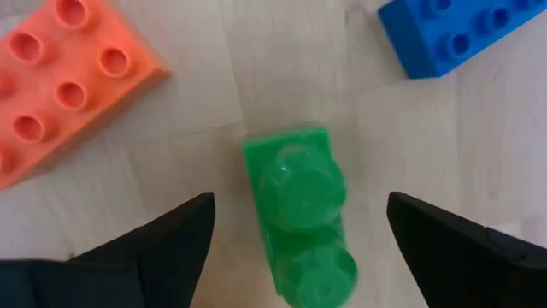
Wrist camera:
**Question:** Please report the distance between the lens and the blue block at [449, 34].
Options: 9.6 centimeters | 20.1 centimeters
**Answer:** 9.6 centimeters

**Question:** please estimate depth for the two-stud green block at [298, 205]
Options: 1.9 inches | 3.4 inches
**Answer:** 3.4 inches

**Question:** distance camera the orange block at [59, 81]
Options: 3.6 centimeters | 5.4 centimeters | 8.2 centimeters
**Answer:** 8.2 centimeters

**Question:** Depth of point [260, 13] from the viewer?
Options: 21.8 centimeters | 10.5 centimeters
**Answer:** 10.5 centimeters

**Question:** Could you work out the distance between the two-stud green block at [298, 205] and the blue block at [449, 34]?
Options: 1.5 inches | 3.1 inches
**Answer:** 3.1 inches

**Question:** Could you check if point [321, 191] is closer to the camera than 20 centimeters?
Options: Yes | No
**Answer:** Yes

